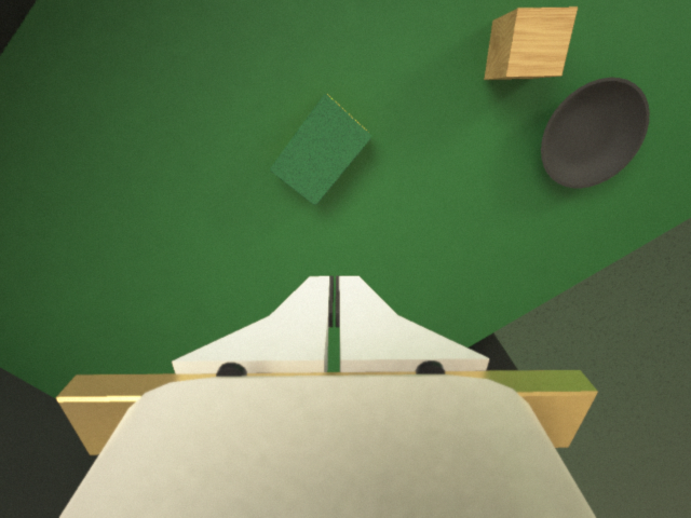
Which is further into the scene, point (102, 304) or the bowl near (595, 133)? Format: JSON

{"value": "point (102, 304)"}

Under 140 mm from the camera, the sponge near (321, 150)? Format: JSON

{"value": false}

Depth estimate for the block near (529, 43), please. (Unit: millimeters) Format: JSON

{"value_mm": 274}

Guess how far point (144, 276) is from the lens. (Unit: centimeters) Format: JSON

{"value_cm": 41.8}

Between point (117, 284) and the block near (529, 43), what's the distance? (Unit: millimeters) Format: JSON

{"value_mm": 514}

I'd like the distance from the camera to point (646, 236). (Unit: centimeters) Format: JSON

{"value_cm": 40.7}

